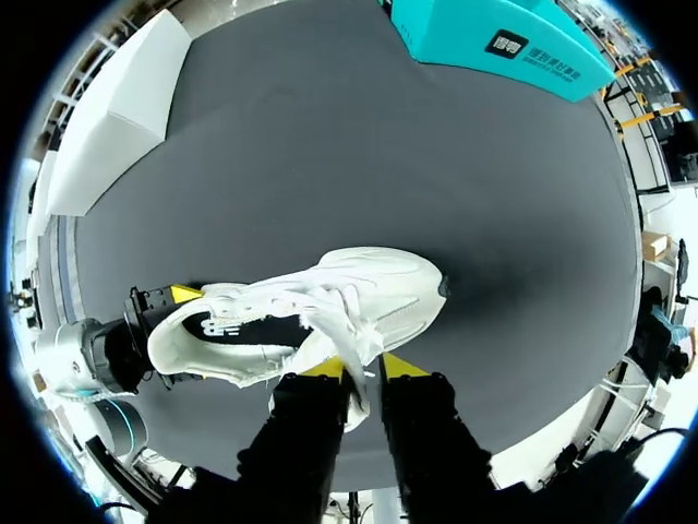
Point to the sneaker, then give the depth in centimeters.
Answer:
[372,289], 17.5 centimeters

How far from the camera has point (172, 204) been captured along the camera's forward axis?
221mm

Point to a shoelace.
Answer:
(340, 347)

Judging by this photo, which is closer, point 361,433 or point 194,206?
point 194,206

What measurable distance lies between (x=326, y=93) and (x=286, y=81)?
0.065 metres

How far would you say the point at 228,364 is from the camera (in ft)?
0.626

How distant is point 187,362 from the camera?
0.530 ft

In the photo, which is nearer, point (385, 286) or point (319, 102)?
point (385, 286)

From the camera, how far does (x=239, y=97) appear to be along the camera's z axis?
0.212 metres

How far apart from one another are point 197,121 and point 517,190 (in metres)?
0.457

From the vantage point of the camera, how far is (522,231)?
24.9 cm

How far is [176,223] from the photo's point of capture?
22.4cm

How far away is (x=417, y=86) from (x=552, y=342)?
0.434 metres

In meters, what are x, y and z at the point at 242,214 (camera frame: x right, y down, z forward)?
(-0.140, -0.062, 0.230)

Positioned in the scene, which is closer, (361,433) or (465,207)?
(465,207)

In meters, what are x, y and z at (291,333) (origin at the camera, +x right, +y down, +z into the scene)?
(-0.072, 0.063, 0.209)

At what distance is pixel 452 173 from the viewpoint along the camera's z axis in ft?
0.779

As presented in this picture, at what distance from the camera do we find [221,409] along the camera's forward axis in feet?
0.828

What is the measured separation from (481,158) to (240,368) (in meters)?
0.365
